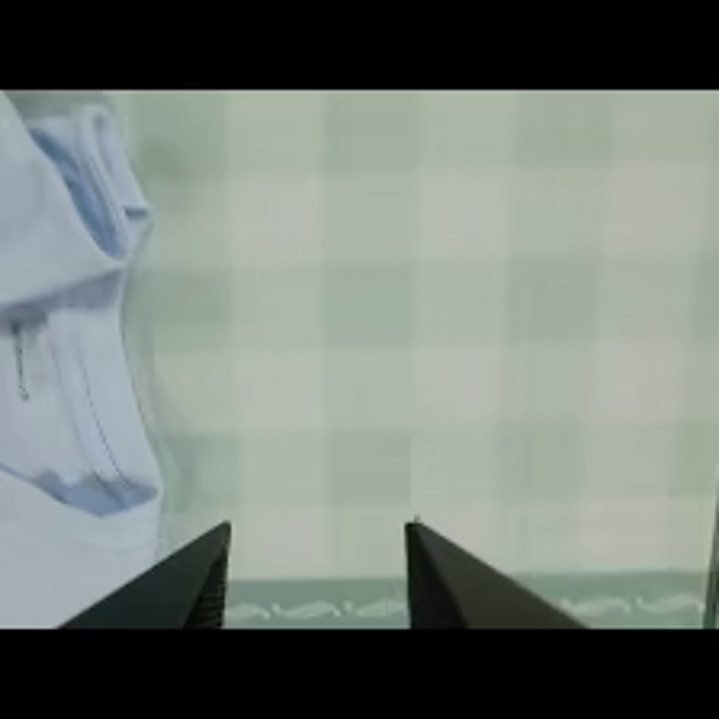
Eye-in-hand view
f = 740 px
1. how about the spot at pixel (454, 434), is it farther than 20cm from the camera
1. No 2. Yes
2
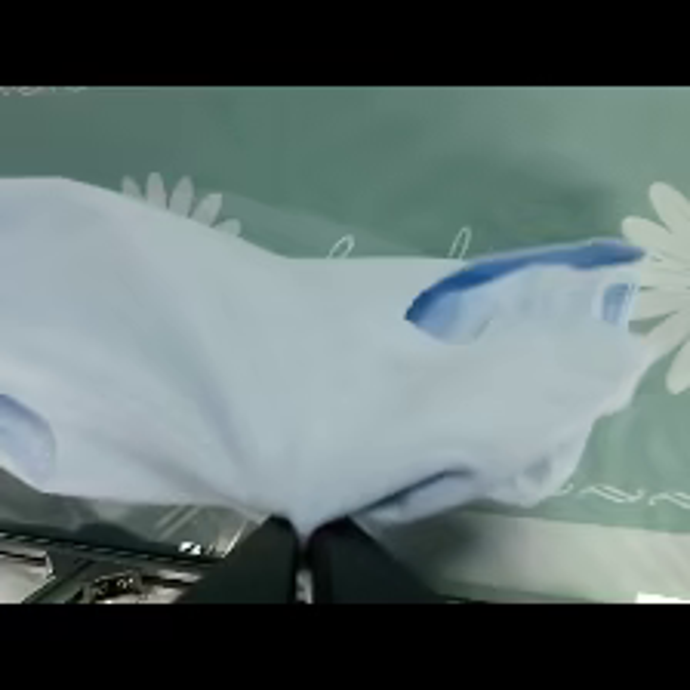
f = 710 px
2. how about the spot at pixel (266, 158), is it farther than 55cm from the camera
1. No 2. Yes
1
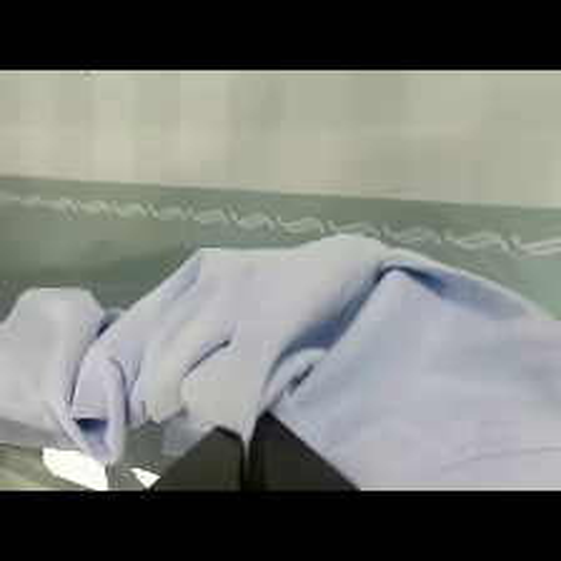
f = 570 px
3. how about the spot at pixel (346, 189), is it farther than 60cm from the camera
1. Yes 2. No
2
